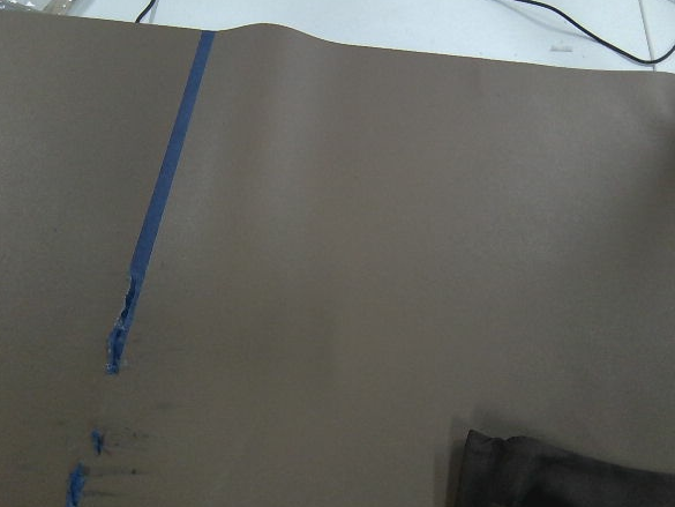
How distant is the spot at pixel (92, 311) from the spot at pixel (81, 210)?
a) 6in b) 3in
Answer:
b
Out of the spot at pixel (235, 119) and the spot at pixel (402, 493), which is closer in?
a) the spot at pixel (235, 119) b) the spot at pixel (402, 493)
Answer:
b
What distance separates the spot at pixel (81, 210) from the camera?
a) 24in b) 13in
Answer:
b
